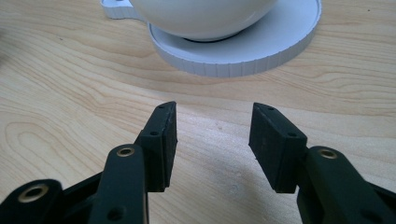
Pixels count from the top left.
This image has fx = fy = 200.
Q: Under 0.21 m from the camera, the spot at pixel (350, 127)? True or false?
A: True.
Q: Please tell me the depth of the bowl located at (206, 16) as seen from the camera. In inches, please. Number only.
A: 5
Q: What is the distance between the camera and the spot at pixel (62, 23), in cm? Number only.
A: 27
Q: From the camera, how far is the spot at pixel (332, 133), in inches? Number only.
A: 5
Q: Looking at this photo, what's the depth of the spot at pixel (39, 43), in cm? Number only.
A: 25
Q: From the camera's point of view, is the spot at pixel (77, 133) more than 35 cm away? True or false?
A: False.
